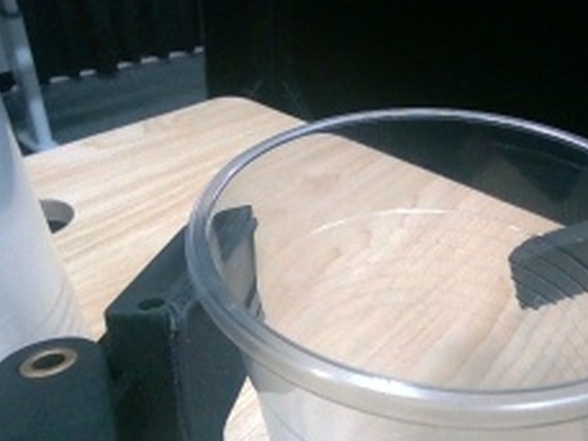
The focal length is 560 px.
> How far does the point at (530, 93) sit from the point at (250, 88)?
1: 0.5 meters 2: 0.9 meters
2
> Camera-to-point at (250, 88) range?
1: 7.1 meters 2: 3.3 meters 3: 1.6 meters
3
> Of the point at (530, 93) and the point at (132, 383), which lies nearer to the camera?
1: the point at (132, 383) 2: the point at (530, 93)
1
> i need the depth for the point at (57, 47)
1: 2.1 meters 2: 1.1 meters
1
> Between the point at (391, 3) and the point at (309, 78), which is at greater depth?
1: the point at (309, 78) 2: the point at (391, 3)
1
